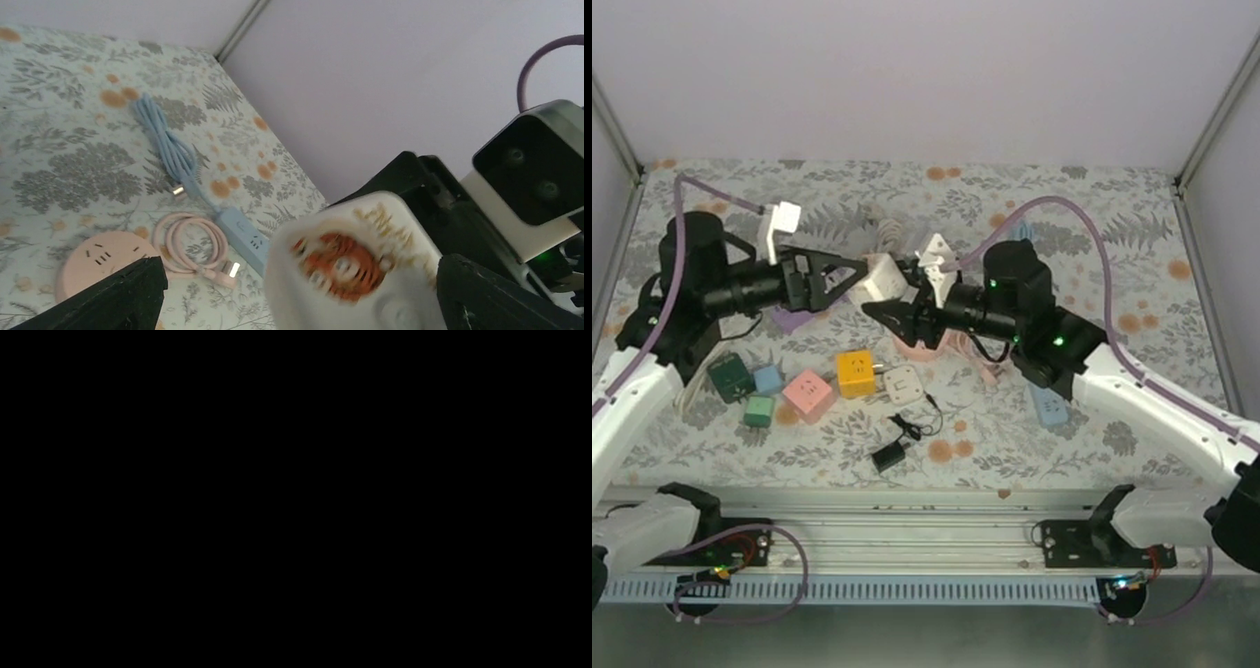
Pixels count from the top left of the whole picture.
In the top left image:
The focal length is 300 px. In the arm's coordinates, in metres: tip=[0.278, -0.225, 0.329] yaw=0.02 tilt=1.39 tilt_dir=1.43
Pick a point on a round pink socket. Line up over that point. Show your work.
Round pink socket: pixel (96, 258)
Spot straight below the gripper: (293, 275)
Offset right in the picture ≈ -0.038 m
Offset up in the picture ≈ 0.132 m
Picture right, in the arm's axes = (cos(yaw), sin(yaw)) = (cos(0.02), sin(0.02)) = (1.000, 0.020)
Picture up, in the arm's axes = (-sin(yaw), cos(yaw)) = (-0.020, 1.000)
Move = offset right * picture right + offset up * picture up = -0.038 * (1.000, 0.020) + 0.132 * (-0.020, 1.000) = (-0.041, 0.131) m
Goal = tip + move = (0.278, -0.225) + (-0.041, 0.131) = (0.237, -0.094) m
Length of the move = sqrt((-0.041)^2 + 0.131^2) = 0.137 m
Lined up already (within 0.02 m)? 0.137 >= 0.02, so no
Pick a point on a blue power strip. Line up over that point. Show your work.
Blue power strip: pixel (242, 234)
Spot straight below the gripper: (293, 275)
Offset right in the picture ≈ 0.135 m (measured in the arm's xy plane; from this camera angle, the point appears left of the landing spot)
Offset up in the picture ≈ 0.253 m
Picture right, in the arm's axes = (cos(yaw), sin(yaw)) = (cos(0.02), sin(0.02)) = (1.000, 0.020)
Picture up, in the arm's axes = (-sin(yaw), cos(yaw)) = (-0.020, 1.000)
Move = offset right * picture right + offset up * picture up = 0.135 * (1.000, 0.020) + 0.253 * (-0.020, 1.000) = (0.130, 0.256) m
Goal = tip + move = (0.278, -0.225) + (0.130, 0.256) = (0.408, 0.031) m
Length of the move = sqrt(0.130^2 + 0.256^2) = 0.287 m
Lined up already (within 0.02 m)? 0.287 >= 0.02, so no
